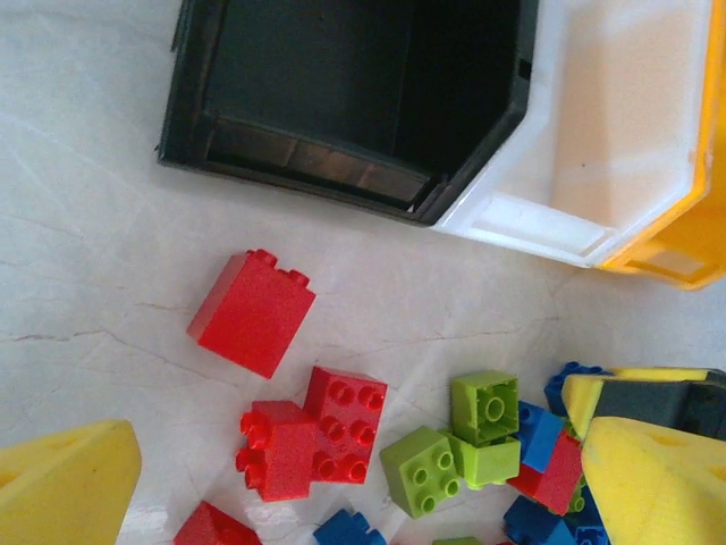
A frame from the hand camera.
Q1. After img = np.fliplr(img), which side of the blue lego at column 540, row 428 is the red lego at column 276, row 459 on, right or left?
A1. right

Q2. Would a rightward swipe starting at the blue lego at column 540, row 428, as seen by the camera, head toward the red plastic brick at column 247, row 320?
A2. no

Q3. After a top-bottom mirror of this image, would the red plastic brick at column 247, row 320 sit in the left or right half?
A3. left

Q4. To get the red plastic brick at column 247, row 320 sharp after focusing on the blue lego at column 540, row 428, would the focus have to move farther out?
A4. no

